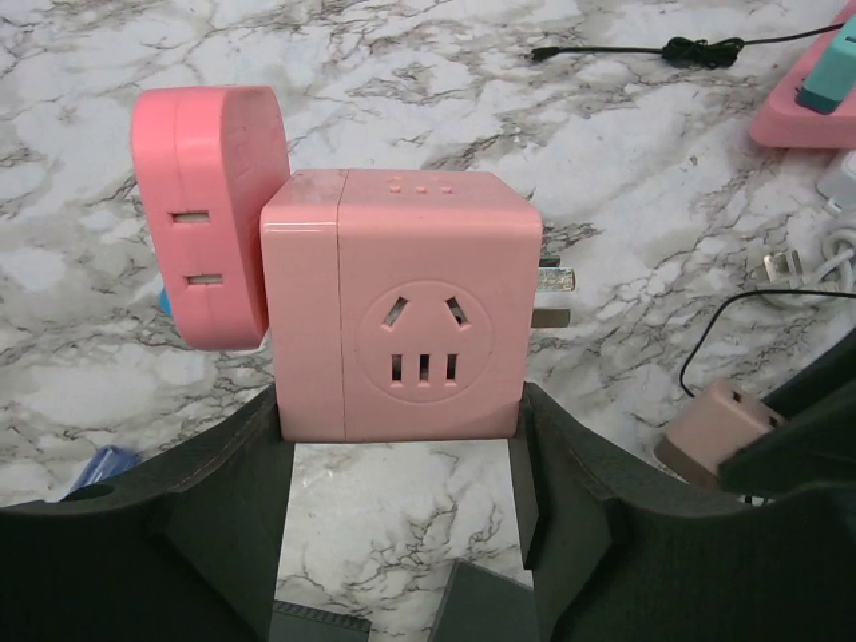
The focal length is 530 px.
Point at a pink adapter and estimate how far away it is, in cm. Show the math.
Pixel: (405, 274)
Edge pixels: (149, 216), (526, 358)
Size in the image = √((526 - 149)² + (358 - 216)²) = 403 px
Physical size ≈ 8.3 cm
Depth = focal length × physical size / size in the image = 530 × 8.3 / 403 = 10.9 cm
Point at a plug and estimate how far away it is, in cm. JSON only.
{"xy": [724, 420], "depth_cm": 22.6}
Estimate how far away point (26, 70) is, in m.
0.40
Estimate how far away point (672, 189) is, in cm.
39.6
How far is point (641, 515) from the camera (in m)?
0.06
